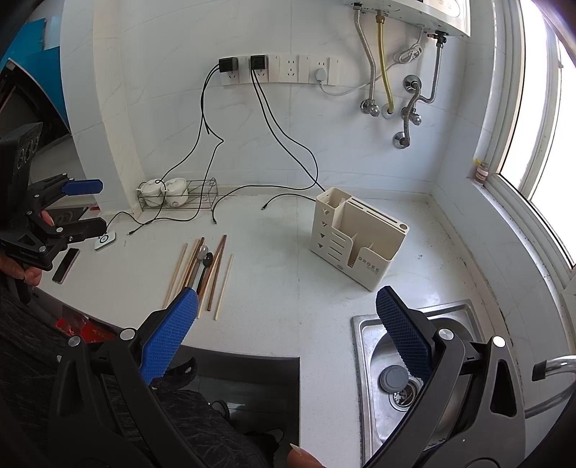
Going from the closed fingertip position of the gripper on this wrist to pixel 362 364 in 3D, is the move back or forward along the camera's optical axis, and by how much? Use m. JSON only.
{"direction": "forward", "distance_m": 0.232}

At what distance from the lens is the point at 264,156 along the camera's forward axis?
71.8cm

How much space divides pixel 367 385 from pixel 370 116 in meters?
0.724

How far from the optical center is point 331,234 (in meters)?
0.509

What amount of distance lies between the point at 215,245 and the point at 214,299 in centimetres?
18.2

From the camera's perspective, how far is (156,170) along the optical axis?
747 millimetres

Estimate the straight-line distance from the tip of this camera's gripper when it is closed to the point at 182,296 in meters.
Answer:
0.062

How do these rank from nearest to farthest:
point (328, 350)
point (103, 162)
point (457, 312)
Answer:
1. point (328, 350)
2. point (457, 312)
3. point (103, 162)

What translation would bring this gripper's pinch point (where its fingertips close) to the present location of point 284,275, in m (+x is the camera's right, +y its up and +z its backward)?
(-0.004, -0.083, -0.408)

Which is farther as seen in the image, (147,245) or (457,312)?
(147,245)

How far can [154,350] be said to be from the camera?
6.3 cm

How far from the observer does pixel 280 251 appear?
0.600 metres

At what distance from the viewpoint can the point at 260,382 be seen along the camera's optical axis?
949mm

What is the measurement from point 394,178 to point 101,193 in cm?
112.5

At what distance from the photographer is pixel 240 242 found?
0.626 meters

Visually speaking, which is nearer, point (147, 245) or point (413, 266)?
point (413, 266)

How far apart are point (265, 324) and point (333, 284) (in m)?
0.190

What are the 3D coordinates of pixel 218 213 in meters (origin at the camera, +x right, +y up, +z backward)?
(-0.229, 0.048, -0.727)

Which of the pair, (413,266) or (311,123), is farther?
(311,123)

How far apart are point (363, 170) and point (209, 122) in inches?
21.83

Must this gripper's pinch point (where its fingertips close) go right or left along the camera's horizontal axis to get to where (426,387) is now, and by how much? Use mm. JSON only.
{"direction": "right", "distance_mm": 41}

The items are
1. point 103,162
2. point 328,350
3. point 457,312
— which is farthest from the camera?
point 103,162

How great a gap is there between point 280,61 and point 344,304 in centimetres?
66.4

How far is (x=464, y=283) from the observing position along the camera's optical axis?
1.617 feet

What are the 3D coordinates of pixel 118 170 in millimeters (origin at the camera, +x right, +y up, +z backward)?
(-578, 197, -586)

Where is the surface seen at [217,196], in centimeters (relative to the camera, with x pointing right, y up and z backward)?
(-25.9, 11.8, -80.3)

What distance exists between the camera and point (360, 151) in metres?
0.691
